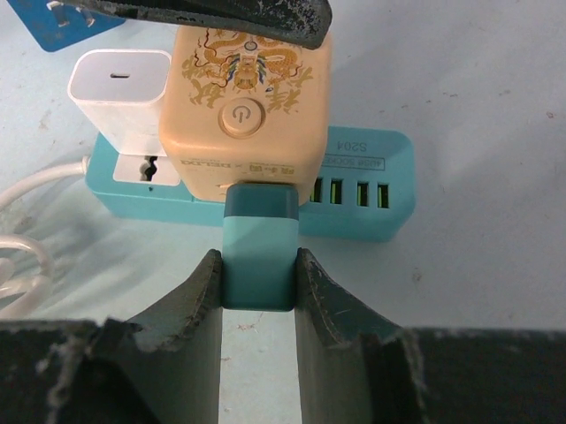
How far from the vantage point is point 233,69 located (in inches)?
5.06

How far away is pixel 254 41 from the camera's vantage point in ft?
0.429

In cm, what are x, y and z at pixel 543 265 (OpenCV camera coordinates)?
(13.2, 2.7, 19.9)

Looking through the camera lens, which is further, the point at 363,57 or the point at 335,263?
the point at 363,57

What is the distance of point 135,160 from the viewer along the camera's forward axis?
181mm

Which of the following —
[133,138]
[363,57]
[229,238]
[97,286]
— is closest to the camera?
[229,238]

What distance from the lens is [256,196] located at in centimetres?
13.4

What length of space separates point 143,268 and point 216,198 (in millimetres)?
66

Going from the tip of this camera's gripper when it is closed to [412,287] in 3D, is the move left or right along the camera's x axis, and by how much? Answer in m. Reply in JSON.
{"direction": "right", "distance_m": 0.074}

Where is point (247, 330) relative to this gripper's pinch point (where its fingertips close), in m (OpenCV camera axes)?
(-0.008, 0.040, 0.035)

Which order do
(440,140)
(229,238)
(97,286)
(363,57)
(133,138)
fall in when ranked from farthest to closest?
(363,57) → (440,140) → (97,286) → (133,138) → (229,238)

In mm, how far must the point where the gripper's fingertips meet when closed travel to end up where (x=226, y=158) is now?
43

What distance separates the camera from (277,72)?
12.9cm

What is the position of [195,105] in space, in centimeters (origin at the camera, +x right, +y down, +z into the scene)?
(-3.0, -3.6, 12.6)

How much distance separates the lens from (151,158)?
182 millimetres

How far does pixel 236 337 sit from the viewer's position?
0.598 ft

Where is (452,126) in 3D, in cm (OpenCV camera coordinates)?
(10.0, -5.0, 23.0)

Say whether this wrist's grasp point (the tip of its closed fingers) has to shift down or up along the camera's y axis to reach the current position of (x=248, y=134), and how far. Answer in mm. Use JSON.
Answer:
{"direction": "up", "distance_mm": 43}

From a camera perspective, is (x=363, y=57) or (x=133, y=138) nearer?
(x=133, y=138)

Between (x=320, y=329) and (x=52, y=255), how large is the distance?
0.574 ft

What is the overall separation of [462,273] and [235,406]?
0.129 m

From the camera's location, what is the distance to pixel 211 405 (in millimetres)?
97

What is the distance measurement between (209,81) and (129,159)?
75mm

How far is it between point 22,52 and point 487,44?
0.311 m

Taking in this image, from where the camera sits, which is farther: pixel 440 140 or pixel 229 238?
pixel 440 140

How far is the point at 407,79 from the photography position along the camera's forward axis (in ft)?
0.794
